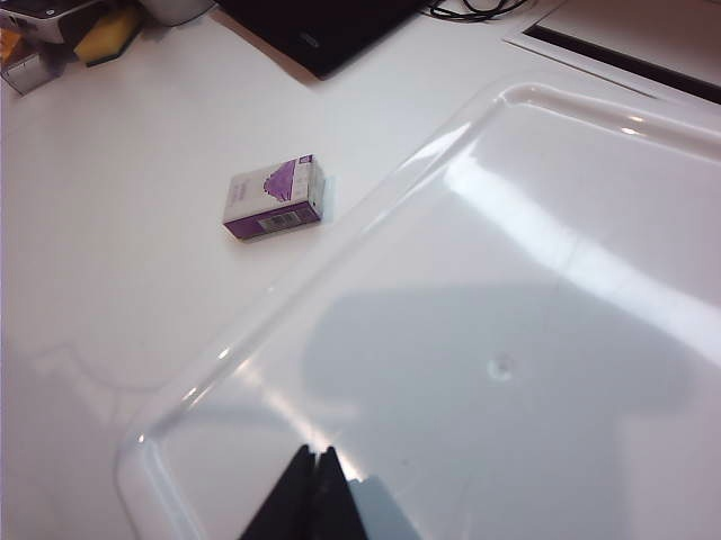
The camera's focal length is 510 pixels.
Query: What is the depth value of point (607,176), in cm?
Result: 33.0 cm
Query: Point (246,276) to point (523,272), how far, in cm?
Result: 20.6 cm
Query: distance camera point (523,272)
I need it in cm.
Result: 30.9 cm
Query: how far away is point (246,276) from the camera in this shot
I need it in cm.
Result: 39.5 cm
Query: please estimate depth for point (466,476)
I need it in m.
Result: 0.252 m
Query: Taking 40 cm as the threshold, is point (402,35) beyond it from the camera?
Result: yes
